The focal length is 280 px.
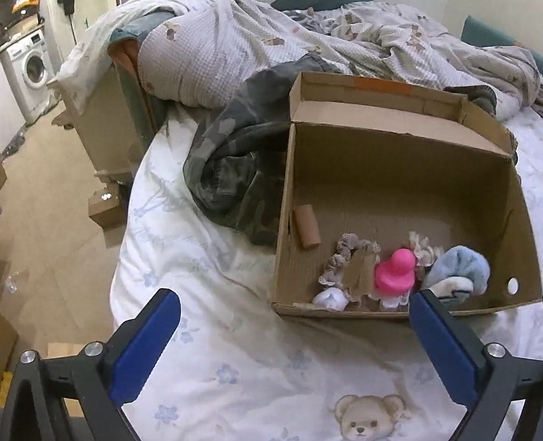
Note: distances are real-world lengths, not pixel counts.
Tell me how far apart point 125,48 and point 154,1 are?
306 millimetres

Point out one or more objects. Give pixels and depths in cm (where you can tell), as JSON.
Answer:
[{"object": "cardboard roll", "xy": [307, 226], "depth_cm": 32.5}, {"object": "pink soft duck", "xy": [395, 271], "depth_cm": 26.7}, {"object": "white puff", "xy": [330, 299], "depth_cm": 26.3}, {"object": "blue fluffy sock", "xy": [463, 268], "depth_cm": 22.9}, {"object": "camouflage garment", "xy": [231, 156], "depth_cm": 35.9}, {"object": "washing machine", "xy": [32, 72]}]

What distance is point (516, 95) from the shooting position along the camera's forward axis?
0.562 metres

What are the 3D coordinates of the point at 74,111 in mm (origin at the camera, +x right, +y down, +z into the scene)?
(-664, -348, 687)

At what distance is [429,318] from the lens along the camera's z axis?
0.081 m

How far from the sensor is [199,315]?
280 mm

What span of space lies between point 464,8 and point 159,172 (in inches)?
75.38

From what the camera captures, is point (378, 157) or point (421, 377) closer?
point (421, 377)

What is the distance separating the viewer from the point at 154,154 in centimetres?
46.2

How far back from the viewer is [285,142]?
15.16 inches

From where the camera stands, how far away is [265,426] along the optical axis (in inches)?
8.14

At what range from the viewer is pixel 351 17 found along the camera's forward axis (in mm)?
803

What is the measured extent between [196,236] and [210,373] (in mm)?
169

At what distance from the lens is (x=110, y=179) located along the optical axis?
970 millimetres

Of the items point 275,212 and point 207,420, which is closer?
point 207,420

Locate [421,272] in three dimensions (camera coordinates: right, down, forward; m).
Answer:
(0.176, 0.064, 0.287)

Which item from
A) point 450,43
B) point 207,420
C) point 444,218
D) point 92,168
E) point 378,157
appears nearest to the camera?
point 207,420

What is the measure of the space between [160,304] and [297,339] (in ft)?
0.676
